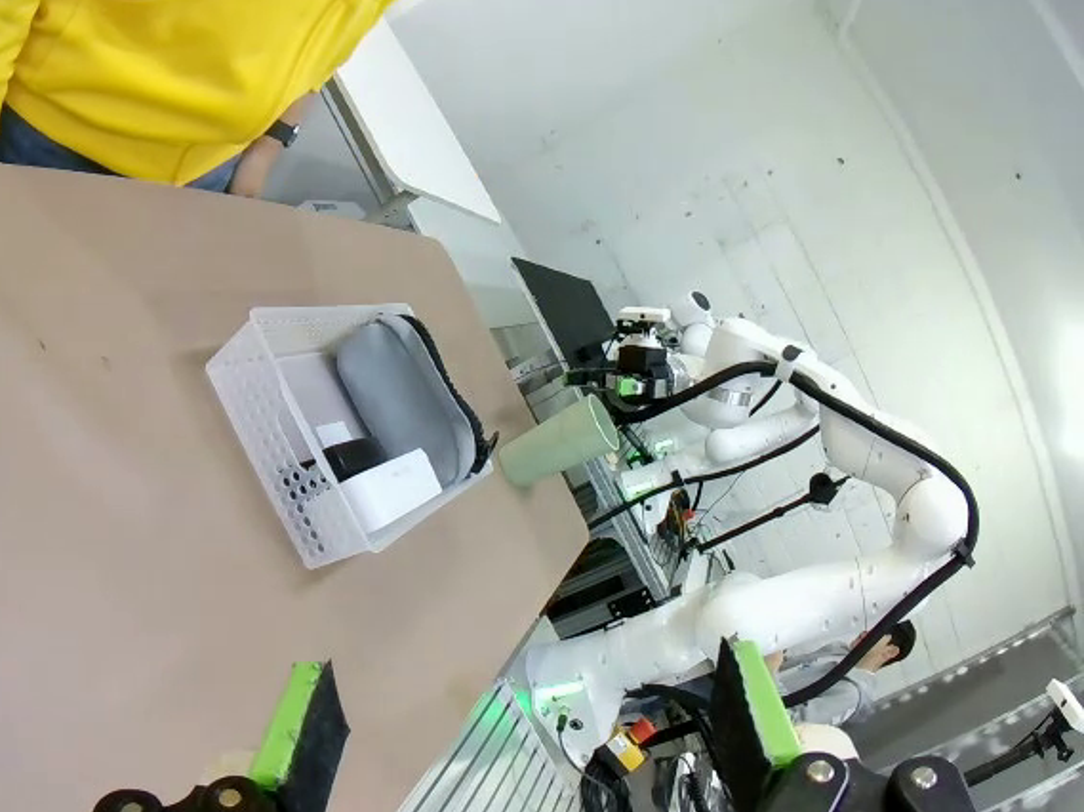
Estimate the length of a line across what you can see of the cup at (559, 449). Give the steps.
True size ≈ 7.3 cm
Edge pixels: (545, 421), (568, 468)
Size in the image = √((568 − 545)² + (468 − 421)²) = 52 px
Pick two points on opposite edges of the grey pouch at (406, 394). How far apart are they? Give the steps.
True size ≈ 18.6 cm
Edge pixels: (362, 326), (462, 479)
Size in the image = √((462 − 362)² + (479 − 326)²) = 183 px
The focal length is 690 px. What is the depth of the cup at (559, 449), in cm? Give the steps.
Distance from the camera = focal length × true size ÷ size in the image = 690 × 7.3 ÷ 52 = 96.9 cm
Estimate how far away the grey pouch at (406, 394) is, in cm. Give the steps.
Distance from the camera = focal length × true size ÷ size in the image = 690 × 18.6 ÷ 183 = 70.1 cm
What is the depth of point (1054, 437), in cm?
224.9
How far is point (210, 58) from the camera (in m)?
0.549
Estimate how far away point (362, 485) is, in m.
0.548
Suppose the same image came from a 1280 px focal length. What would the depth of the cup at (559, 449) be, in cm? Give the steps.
Distance from the camera = focal length × true size ÷ size in the image = 1280 × 7.3 ÷ 52 = 179.7 cm
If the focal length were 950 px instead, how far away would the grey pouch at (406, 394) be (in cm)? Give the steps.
Distance from the camera = focal length × true size ÷ size in the image = 950 × 18.6 ÷ 183 = 96.6 cm
